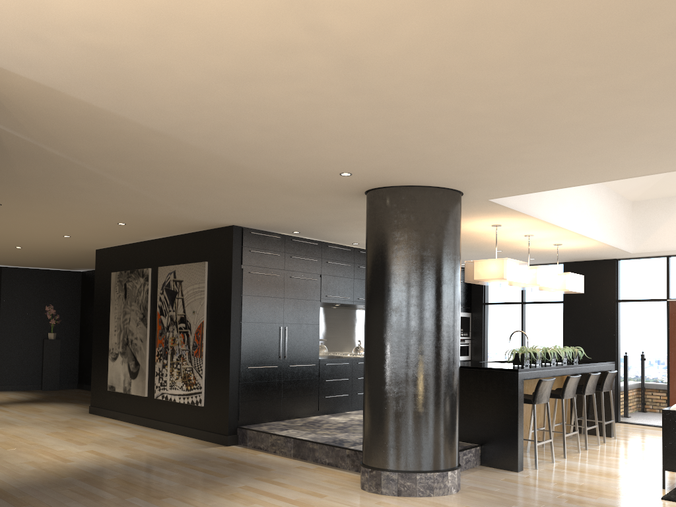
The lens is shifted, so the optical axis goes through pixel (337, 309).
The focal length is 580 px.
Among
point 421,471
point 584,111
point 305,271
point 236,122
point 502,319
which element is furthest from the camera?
point 502,319

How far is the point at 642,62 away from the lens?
2.78m

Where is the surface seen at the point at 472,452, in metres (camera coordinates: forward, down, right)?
(6.22, 1.53, 1.43)

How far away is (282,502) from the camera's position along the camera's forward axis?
4.84 m

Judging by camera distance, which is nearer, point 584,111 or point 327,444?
point 584,111

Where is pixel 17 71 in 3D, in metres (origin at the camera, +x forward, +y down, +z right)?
(3.00, -1.23, -1.65)

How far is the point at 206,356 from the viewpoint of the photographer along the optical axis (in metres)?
7.52

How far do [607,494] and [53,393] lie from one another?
11110 mm

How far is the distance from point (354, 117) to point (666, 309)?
781 centimetres

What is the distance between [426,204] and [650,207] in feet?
18.3

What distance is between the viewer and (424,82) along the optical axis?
10.0 ft

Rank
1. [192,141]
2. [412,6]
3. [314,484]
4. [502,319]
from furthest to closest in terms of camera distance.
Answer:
[502,319] > [314,484] > [192,141] > [412,6]

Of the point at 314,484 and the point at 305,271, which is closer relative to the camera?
the point at 314,484

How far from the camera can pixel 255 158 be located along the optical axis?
175 inches

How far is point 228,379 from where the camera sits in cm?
720

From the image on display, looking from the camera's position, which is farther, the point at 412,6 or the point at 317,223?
the point at 317,223

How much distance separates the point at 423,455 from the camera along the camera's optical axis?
16.7 ft

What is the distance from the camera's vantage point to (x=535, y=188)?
205 inches

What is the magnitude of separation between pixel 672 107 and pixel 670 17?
1075 millimetres

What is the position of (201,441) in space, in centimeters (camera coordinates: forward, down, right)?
(739, 168, -174)

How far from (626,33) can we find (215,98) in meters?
2.09

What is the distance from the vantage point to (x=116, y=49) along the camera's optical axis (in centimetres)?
275

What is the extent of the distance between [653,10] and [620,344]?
27.5ft
